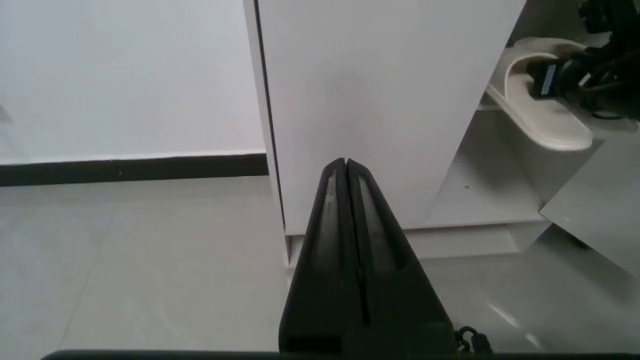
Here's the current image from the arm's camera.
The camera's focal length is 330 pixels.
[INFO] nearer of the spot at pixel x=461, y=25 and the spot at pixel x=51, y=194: spot at pixel x=461, y=25
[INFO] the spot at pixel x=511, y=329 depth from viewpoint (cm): 54.1
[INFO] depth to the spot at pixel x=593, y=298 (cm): 57.4
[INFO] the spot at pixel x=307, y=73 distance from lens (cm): 28.9
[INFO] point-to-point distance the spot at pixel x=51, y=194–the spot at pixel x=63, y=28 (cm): 36.9
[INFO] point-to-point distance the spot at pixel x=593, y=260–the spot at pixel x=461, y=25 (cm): 61.9
